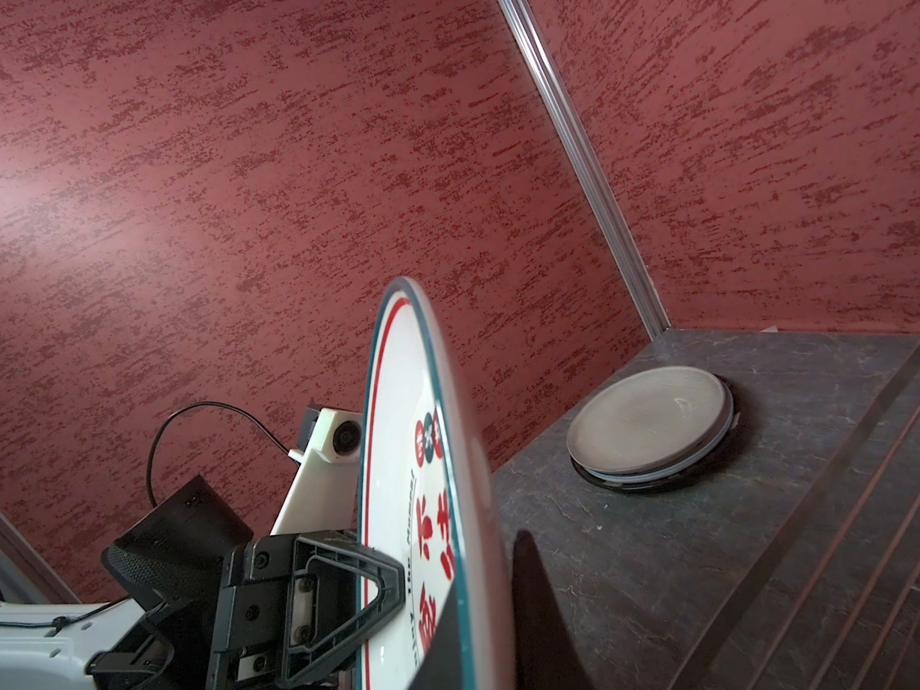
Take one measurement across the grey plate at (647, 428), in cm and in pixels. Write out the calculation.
True size: about 20.7 cm
Edges: (567, 445), (730, 399)
Size in the image = sqrt((730 - 567)^2 + (445 - 399)^2) = 169 px
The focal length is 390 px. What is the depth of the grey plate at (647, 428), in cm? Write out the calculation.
Depth = focal length * true size / size in the image = 390 * 20.7 / 169 = 47.8 cm
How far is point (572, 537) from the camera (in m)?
0.449
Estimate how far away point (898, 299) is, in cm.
45.8
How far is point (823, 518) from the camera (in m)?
0.323
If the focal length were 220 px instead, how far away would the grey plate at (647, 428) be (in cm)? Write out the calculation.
Depth = focal length * true size / size in the image = 220 * 20.7 / 169 = 26.9 cm
